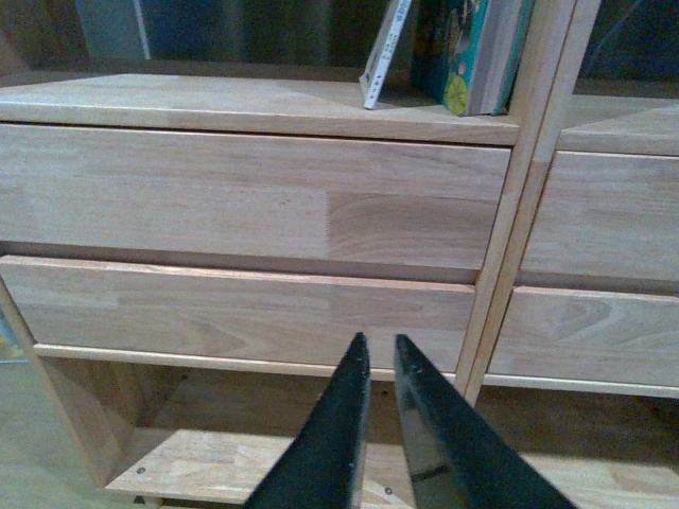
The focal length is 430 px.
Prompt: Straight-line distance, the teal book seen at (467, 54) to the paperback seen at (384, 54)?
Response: 7.4 centimetres

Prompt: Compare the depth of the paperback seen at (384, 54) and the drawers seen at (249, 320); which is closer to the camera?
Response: the paperback

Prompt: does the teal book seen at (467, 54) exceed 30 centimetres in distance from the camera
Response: yes

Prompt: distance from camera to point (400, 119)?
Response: 37.2 centimetres

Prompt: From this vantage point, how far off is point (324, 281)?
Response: 46.6 centimetres

